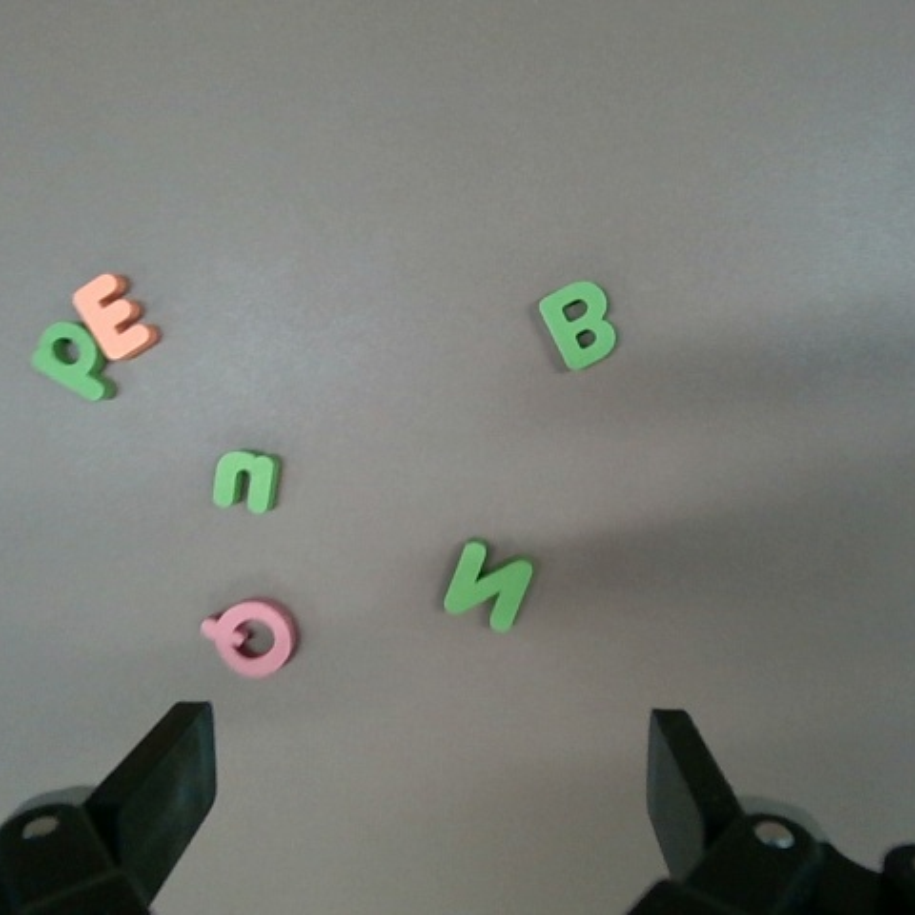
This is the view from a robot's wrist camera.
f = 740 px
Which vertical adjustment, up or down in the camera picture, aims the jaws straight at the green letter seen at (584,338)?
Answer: Up
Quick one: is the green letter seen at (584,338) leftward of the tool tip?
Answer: No
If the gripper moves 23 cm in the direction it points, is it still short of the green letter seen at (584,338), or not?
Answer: No
